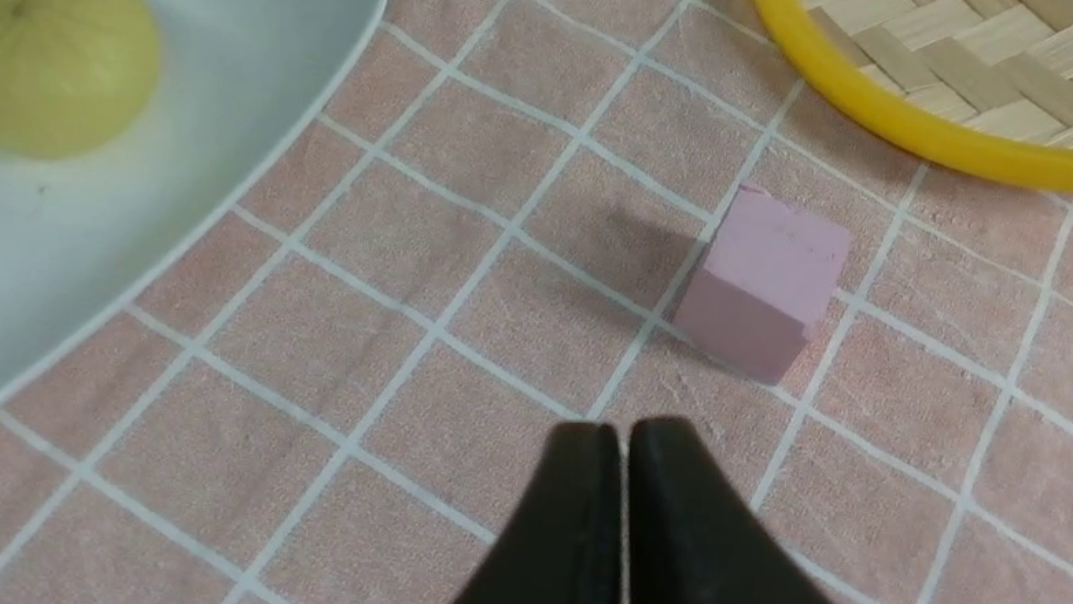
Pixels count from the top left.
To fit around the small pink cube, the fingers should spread 3.5 centimeters.
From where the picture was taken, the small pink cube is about 32.5 centimeters away.
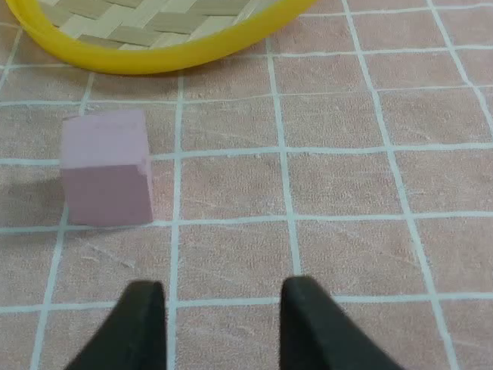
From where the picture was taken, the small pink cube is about 26.9 centimeters away.
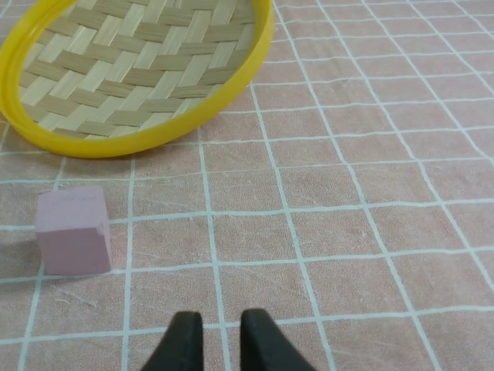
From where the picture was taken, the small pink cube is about 26.5 centimeters away.
